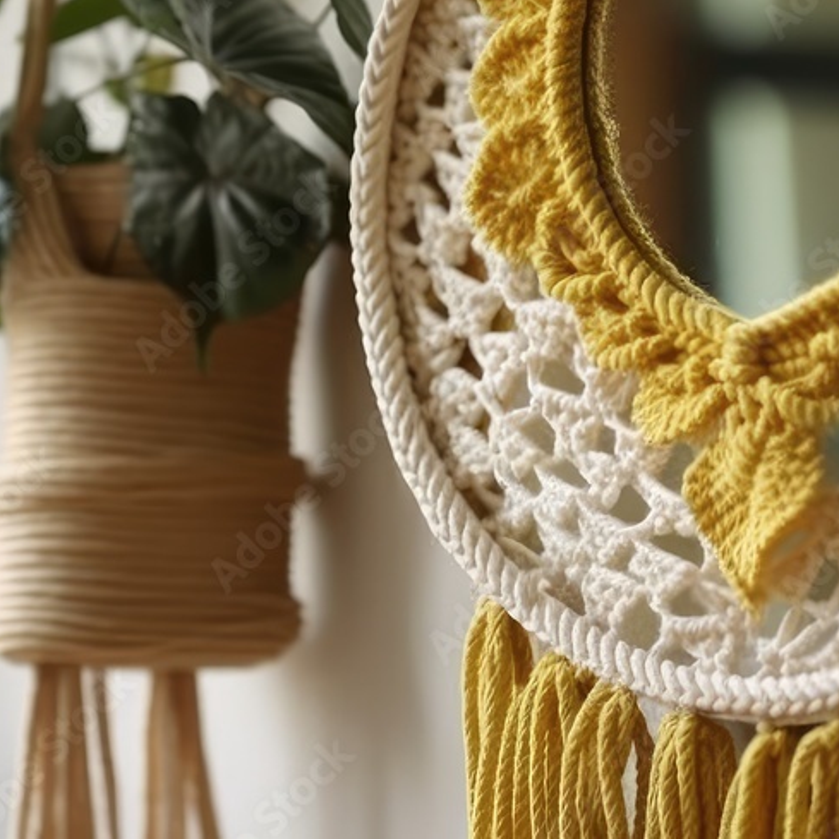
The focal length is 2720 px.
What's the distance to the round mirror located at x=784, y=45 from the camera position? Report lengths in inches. about 32.0 inches
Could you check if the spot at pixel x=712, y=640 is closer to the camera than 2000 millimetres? yes
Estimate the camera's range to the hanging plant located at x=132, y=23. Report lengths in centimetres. about 106.0 centimetres
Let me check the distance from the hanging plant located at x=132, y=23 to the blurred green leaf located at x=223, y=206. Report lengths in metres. about 0.110 metres
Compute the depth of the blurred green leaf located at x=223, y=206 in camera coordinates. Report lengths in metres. about 0.988 metres
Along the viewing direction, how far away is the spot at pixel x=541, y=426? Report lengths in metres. about 0.873 metres
